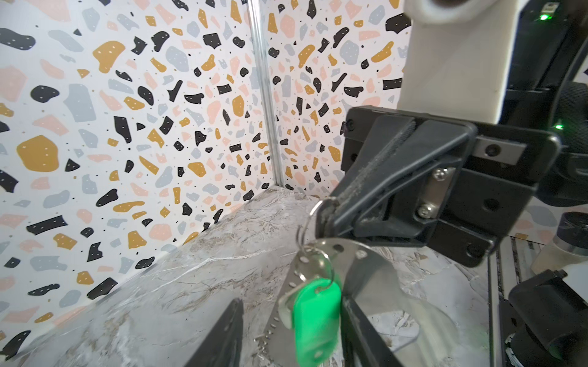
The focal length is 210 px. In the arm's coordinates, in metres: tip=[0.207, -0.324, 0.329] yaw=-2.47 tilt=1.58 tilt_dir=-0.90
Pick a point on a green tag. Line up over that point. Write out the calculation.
Green tag: at (317, 306)
Going straight down, the gripper lands at: (288, 312)
Gap right in the picture ≈ 0.014 m
Gap up in the picture ≈ -0.007 m, after correcting for the viewing angle (in raw pixels, the point is above the landing spot)
Picture right, in the arm's axes = (cos(yaw), sin(yaw)) = (cos(-2.47), sin(-2.47)) = (-0.783, -0.622)
Picture up, in the arm's axes = (-sin(yaw), cos(yaw)) = (0.622, -0.783)
Move = gap right × picture right + gap up × picture up = 0.014 × (-0.783, -0.622) + (-0.007) × (0.622, -0.783) = (-0.015, -0.003) m
New position = tip + move = (0.207, -0.324) + (-0.015, -0.003) = (0.192, -0.327) m
Length of the move = √((-0.015)² + (-0.003)²) = 0.015 m
Lined up before the move (within 0.02 m)? 0.015 < 0.02, so yes
